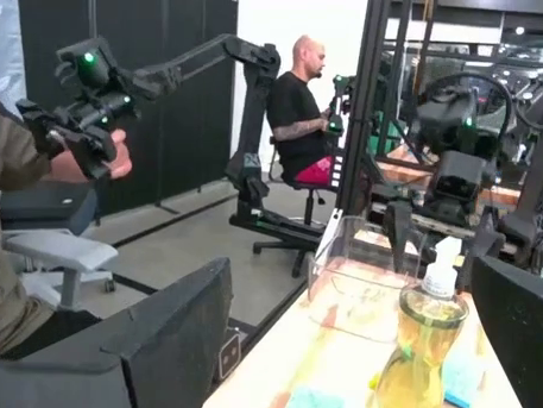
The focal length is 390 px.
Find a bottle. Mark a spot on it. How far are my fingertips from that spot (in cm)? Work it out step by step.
Where the fingertips would meet: at (361, 278), depth ≈ 10.9 cm
Bottle: at (434, 313), depth ≈ 34.4 cm
Forward = object depth − fingertip depth = 34.4 − 10.9 = 23.5 cm
Right of the fingertips ≈ 8.7 cm
Down from the fingertips ≈ 7.1 cm
Straight-line distance = √(forward² + right² + down²) = √(23.5² + 8.7² + 7.1²) = 26.0 cm
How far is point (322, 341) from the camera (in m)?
0.578
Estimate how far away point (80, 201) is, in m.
1.612
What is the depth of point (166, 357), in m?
0.070
